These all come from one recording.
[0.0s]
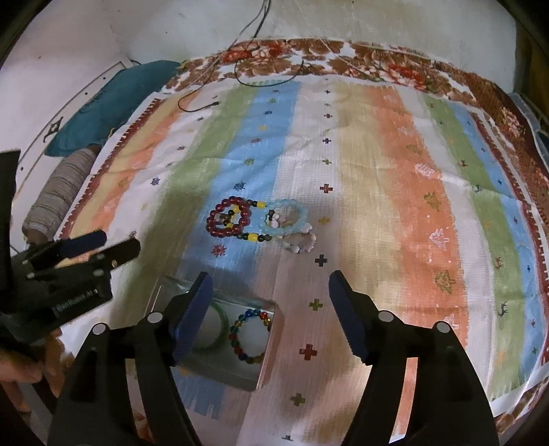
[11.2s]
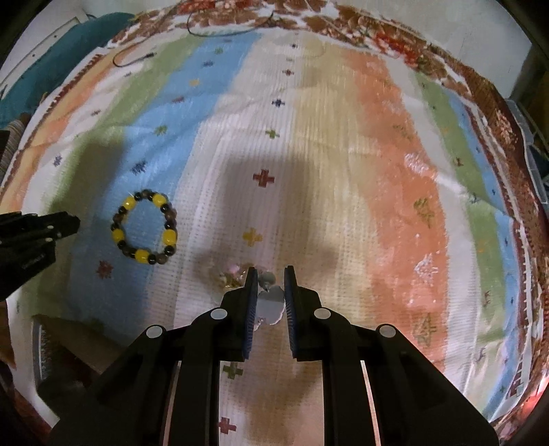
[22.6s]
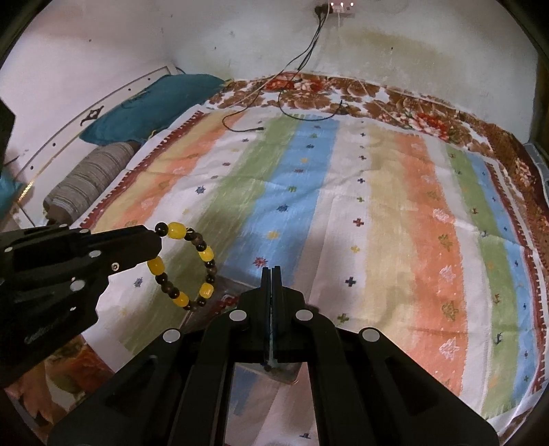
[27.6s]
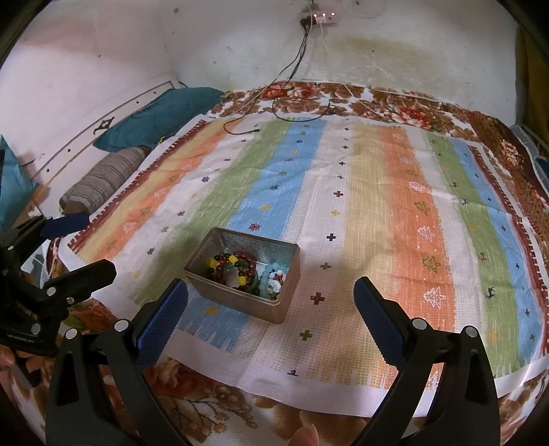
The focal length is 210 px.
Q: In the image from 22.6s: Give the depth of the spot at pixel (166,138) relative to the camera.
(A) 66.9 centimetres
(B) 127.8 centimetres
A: A
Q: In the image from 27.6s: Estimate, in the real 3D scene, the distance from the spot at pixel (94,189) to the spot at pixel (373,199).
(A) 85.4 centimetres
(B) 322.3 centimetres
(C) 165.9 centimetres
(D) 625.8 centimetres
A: A
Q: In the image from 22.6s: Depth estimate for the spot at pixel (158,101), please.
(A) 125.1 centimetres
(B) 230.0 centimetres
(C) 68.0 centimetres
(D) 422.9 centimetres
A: C
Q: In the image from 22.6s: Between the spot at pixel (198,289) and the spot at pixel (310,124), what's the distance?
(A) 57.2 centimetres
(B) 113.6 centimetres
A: A
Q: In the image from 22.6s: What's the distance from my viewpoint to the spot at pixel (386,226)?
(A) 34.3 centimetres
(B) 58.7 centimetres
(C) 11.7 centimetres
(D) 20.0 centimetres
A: A
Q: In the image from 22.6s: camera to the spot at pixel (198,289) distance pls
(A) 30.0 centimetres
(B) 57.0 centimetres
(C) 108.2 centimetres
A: A
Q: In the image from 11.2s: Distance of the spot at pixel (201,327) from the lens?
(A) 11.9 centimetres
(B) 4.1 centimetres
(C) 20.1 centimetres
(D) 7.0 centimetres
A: D
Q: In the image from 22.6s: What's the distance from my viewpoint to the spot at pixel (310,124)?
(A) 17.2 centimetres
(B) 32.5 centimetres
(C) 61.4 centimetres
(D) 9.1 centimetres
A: C
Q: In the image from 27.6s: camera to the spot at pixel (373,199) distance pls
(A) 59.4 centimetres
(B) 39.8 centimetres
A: B
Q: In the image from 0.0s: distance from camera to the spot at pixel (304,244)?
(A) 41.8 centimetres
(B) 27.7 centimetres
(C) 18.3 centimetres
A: B
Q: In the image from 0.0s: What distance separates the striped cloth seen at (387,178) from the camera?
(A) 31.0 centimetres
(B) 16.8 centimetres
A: A
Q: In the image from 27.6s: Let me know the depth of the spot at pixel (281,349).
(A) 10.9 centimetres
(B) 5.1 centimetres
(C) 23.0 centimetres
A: C
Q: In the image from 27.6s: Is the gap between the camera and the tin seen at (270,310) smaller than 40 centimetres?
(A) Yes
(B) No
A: A
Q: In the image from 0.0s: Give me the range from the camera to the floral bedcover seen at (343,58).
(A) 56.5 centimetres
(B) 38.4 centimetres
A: A
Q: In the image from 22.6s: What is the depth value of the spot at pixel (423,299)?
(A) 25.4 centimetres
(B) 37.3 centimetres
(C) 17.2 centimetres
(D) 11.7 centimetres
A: A
